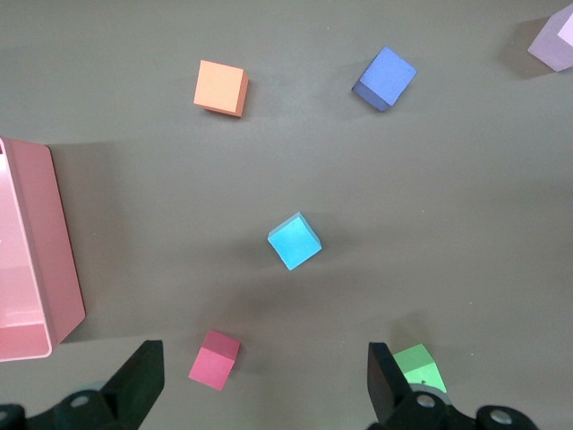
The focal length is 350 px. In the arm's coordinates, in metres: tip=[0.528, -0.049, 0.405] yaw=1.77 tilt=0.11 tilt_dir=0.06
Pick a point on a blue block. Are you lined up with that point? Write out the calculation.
Blue block: pixel (293, 239)
Going straight down, the gripper lands at: (286, 208)
Error right in the image ≈ 0.010 m
Error up in the image ≈ -0.038 m
Image right, in the arm's axes = (cos(yaw), sin(yaw)) = (cos(1.77), sin(1.77)) = (-0.198, 0.980)
Image up, in the arm's axes = (-sin(yaw), cos(yaw)) = (-0.980, -0.198)
Move = error right × image right + error up × image up = 0.010 × (-0.198, 0.980) + (-0.038) × (-0.980, -0.198) = (0.035, 0.017) m
New position = tip + move = (0.528, -0.049) + (0.035, 0.017) = (0.563, -0.032) m
Distance to move = √(0.035² + 0.017²) = 0.039 m
Lined up (within 0.02 m)? 0.039 ≥ 0.02, so no
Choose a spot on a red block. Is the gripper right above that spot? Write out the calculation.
Red block: pixel (216, 358)
Going straight down, the gripper lands at: (286, 208)
Error right in the image ≈ -0.117 m
Error up in the image ≈ -0.231 m
Image right, in the arm's axes = (cos(yaw), sin(yaw)) = (cos(1.77), sin(1.77)) = (-0.198, 0.980)
Image up, in the arm's axes = (-sin(yaw), cos(yaw)) = (-0.980, -0.198)
Move = error right × image right + error up × image up = -0.117 × (-0.198, 0.980) + (-0.231) × (-0.980, -0.198) = (0.250, -0.069) m
New position = tip + move = (0.528, -0.049) + (0.250, -0.069) = (0.778, -0.118) m
Distance to move = √(0.250² + (-0.069)²) = 0.259 m
Lined up (within 0.02 m)? 0.259 ≥ 0.02, so no
